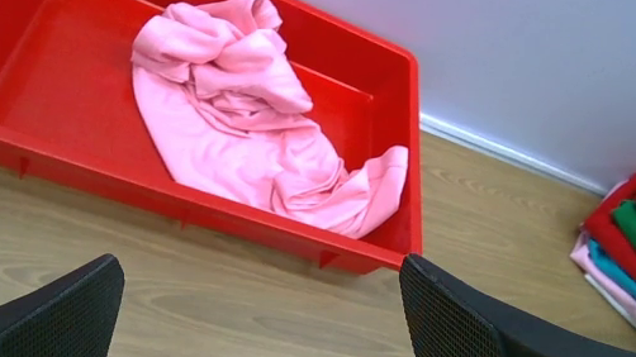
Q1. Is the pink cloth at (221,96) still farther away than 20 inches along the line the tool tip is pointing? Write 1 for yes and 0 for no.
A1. 0

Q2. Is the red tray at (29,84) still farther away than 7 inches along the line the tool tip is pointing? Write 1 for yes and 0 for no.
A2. 1

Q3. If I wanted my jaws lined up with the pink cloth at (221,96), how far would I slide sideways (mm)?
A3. 54 millimetres left, approximately.

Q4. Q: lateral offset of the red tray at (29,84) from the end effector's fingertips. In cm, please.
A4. It comes to 23.4 centimetres left.

